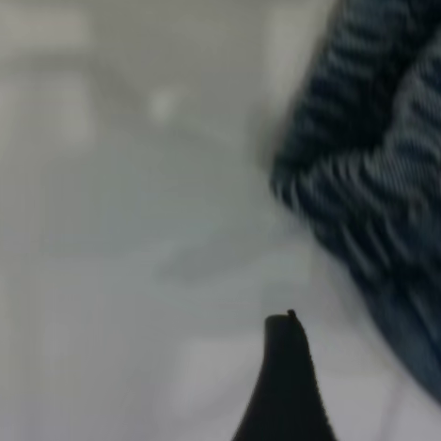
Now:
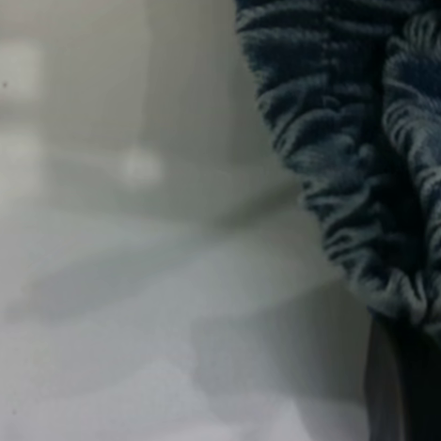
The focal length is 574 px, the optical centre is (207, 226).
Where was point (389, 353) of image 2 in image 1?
on the gripper
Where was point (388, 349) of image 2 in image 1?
on the gripper
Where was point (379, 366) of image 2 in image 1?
on the gripper
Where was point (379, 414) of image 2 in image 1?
on the gripper
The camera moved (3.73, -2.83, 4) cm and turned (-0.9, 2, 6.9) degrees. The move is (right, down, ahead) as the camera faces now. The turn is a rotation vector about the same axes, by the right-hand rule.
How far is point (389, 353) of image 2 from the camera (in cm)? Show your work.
Same point in image 1: it moves with the camera, so can't triangulate
Estimated depth ≈ 11.0 cm
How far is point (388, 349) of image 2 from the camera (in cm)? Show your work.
Same point in image 1: it moves with the camera, so can't triangulate
Estimated depth ≈ 11.2 cm
